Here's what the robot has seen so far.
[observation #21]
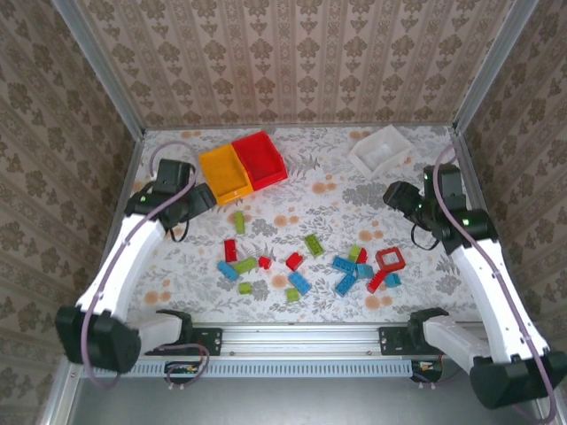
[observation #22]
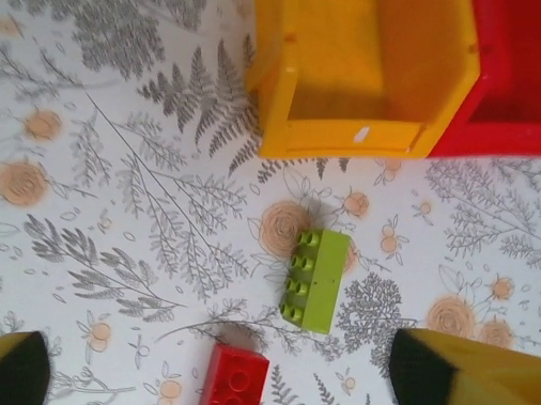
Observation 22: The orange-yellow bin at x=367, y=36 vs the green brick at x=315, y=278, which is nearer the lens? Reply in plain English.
It's the green brick.
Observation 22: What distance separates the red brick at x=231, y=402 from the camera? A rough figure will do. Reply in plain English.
Close to 10 inches.
